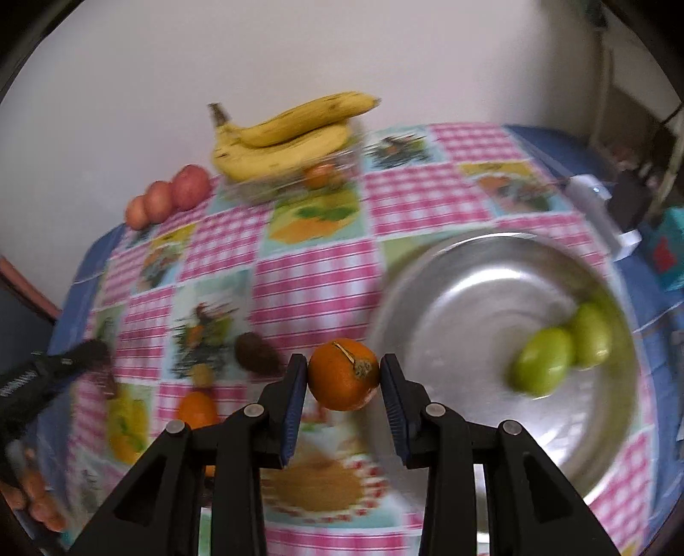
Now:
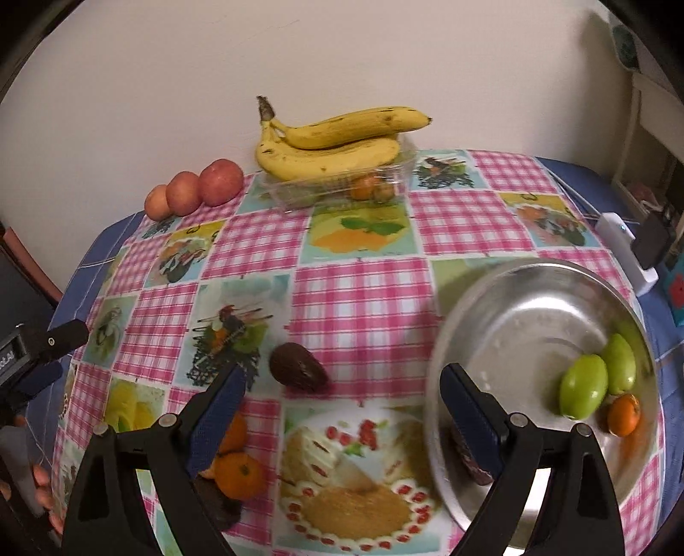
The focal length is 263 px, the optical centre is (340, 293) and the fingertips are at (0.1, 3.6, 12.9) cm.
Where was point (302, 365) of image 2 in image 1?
[258, 352]
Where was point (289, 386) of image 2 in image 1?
[253, 372]
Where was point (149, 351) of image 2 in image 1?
[139, 353]
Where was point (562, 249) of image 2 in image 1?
[525, 216]
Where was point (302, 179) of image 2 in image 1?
[258, 177]
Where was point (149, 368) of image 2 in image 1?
[140, 368]
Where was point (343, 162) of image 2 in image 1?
[293, 155]
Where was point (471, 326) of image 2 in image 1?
[413, 304]
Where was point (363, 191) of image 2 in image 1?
[317, 180]
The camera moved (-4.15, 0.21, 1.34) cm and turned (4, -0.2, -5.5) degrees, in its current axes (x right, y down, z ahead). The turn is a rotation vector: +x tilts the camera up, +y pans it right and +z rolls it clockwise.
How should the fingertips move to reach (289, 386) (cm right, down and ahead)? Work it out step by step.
Same point in image 1: (253, 372)
Lens distortion: too large to triangulate
Estimated depth ≈ 18.0 cm
Right of the camera ≈ -3.8 cm
Down from the camera ≈ 6.7 cm
Offset = (right, down, depth) - fingertips = (-3.8, 6.7, 18.0) - (0.1, 3.6, 12.9) = (-3.9, 3.1, 5.1) cm
Between the fingers? no
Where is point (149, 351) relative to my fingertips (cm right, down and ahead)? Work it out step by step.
Same point in image 1: (139, 353)
Lens distortion: too large to triangulate
Estimated depth ≈ 23.8 cm
Right of the camera ≈ -22.1 cm
Down from the camera ≈ 6.7 cm
Offset = (right, down, depth) - fingertips = (-22.1, 6.7, 23.8) - (0.1, 3.6, 12.9) = (-22.2, 3.1, 10.9) cm
Between the fingers? no
